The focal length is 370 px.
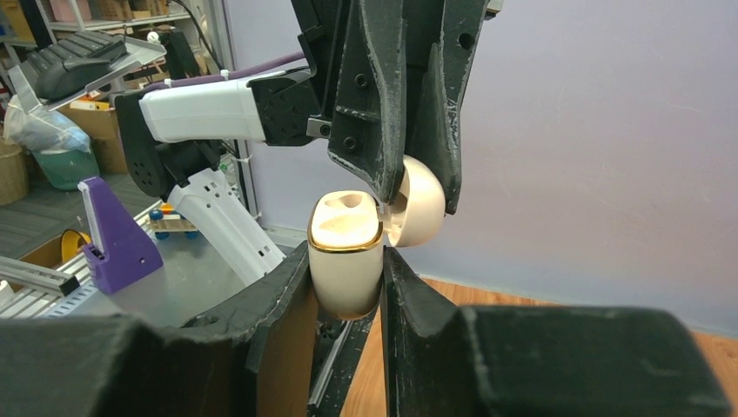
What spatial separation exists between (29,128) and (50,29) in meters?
0.98

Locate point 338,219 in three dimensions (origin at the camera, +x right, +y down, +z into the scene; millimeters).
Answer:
(-8, 4, 110)

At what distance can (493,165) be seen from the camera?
640 mm

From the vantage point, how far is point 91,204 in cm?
62.0

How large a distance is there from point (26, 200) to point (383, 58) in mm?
3298

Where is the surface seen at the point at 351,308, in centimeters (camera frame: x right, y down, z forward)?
(-0.4, 3.1, 11.2)

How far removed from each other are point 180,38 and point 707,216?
1.38 metres

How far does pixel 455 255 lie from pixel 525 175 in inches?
8.42

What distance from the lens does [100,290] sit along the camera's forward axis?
681 millimetres

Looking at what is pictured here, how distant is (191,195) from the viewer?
44.7 centimetres

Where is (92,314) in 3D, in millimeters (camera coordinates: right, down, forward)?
(-469, 186, 636)

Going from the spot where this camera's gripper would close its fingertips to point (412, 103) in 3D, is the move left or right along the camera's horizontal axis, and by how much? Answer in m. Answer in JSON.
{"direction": "right", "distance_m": 0.029}

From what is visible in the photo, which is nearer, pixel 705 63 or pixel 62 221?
pixel 705 63

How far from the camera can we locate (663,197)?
1.919ft

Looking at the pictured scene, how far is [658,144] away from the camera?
55.1 centimetres

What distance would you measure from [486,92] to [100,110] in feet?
9.60

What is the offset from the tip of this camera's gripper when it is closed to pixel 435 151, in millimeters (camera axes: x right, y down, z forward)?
(33, -39, -6)

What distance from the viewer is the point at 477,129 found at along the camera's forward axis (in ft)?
2.02

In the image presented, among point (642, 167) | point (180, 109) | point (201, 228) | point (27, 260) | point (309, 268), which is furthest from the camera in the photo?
point (27, 260)

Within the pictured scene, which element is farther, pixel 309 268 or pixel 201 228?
pixel 201 228

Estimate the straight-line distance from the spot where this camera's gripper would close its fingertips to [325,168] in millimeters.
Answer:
602

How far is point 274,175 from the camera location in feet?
2.57

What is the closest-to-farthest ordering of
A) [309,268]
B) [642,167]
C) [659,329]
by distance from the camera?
[659,329] → [309,268] → [642,167]

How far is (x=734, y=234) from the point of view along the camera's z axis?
1.910ft

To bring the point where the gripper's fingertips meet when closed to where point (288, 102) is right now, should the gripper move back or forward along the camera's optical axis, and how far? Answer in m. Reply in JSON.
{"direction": "forward", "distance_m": 0.146}

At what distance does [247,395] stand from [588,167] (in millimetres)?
662

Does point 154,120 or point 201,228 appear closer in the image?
point 154,120
